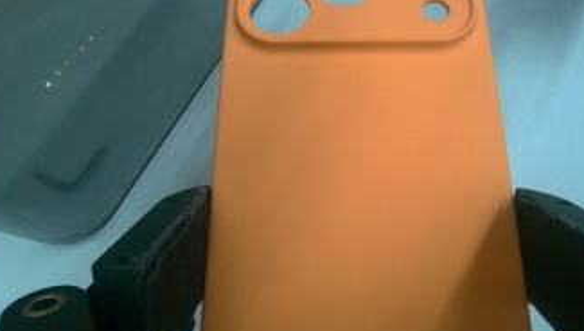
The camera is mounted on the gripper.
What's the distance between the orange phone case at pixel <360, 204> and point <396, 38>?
4.3 centimetres.
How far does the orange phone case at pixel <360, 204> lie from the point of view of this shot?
8.5 centimetres.
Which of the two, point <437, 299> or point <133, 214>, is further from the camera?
Point <133, 214>.
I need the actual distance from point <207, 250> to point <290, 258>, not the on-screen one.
1.8 centimetres.
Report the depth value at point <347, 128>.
9.0 centimetres.
